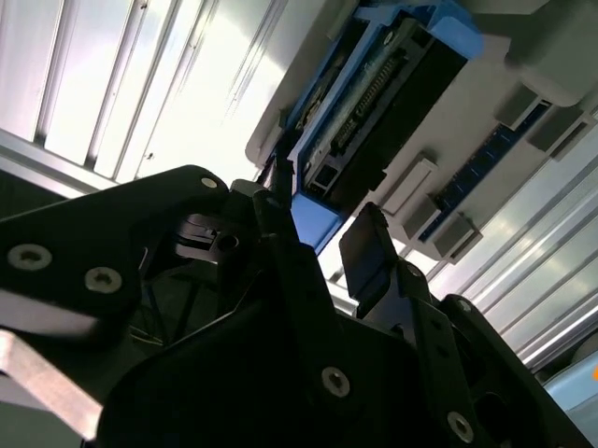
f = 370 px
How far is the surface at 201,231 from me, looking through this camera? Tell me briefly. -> Close to 104 millimetres.
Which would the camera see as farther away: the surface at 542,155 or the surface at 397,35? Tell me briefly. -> the surface at 542,155
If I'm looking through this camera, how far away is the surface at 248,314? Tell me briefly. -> It's 82 millimetres away.
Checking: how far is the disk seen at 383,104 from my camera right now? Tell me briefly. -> That's 125 millimetres.
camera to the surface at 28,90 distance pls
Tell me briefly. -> That's 271 millimetres.
